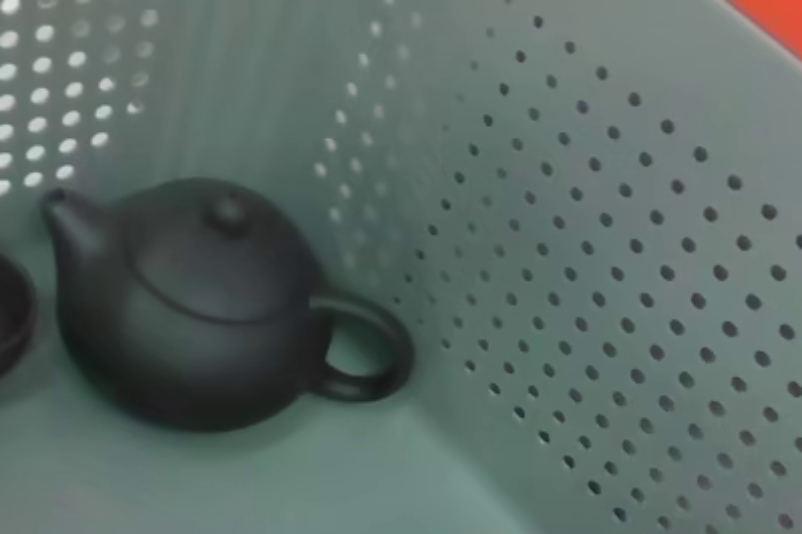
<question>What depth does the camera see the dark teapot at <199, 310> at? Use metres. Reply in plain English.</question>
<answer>Looking through the camera, the dark teapot at <199, 310> is about 0.337 m away.</answer>
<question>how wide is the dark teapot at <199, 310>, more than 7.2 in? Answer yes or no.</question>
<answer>no</answer>
